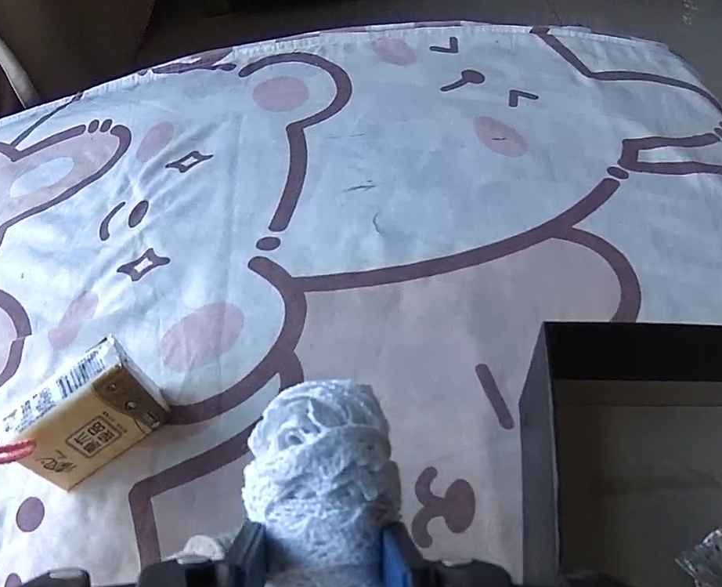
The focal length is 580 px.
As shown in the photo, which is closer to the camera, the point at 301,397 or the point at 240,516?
the point at 301,397

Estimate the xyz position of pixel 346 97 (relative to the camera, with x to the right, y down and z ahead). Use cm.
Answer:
(-1.0, -15.0, 42.8)

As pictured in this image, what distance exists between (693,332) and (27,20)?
0.670 metres

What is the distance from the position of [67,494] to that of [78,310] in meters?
0.123

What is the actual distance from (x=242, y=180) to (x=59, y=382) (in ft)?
0.633

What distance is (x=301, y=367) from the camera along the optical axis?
0.288m

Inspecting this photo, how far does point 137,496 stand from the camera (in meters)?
0.256

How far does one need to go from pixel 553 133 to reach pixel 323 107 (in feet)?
0.550

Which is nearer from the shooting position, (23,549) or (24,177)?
(23,549)

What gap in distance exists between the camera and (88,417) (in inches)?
9.57

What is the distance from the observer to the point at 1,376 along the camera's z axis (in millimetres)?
316

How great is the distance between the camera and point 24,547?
0.246 m

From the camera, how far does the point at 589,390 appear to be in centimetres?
24.2

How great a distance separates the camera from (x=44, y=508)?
25.8 cm

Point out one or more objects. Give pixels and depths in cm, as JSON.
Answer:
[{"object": "cartoon mat", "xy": [435, 202], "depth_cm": 34.7}, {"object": "black box", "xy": [709, 351], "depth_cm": 21.2}, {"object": "yellow carton", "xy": [90, 422], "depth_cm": 24.5}]

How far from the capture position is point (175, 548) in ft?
0.783

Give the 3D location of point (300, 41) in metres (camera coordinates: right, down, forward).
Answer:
(-0.049, -0.222, 0.474)

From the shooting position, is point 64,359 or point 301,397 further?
point 64,359
